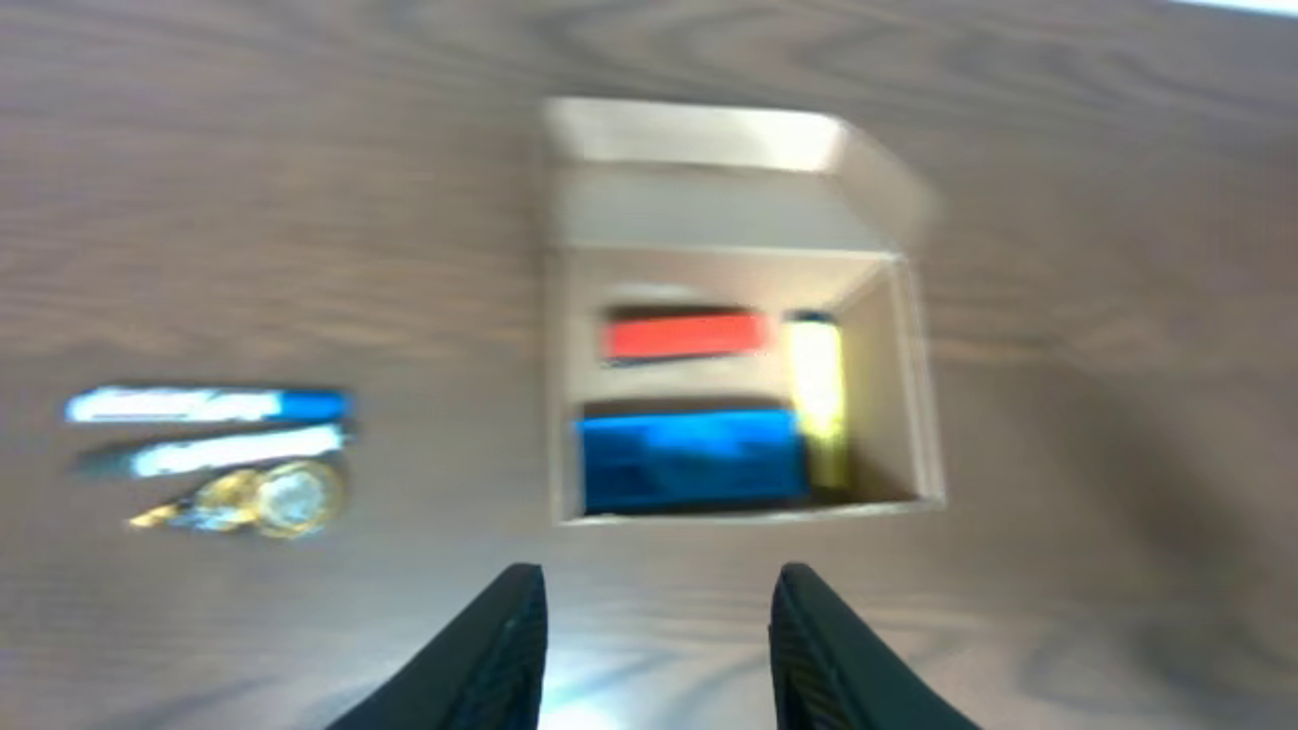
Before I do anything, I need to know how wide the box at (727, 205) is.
Best guess: 22.4 cm.
